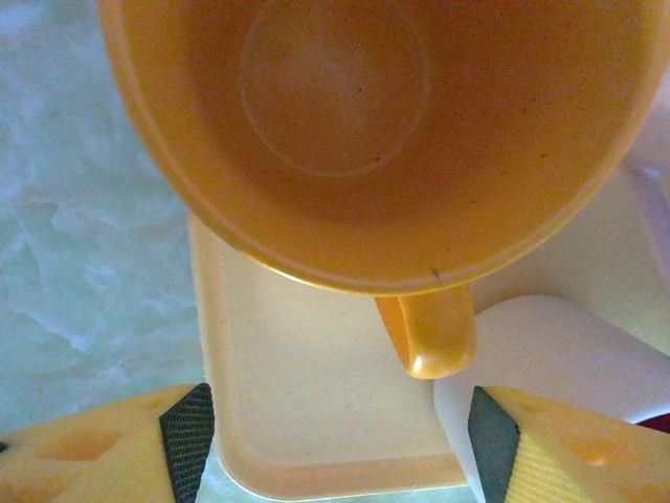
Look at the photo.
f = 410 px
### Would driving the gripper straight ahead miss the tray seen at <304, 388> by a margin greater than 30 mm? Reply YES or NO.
YES

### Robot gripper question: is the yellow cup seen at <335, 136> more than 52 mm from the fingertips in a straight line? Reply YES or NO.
YES

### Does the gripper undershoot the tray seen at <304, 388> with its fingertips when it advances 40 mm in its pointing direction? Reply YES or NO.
YES

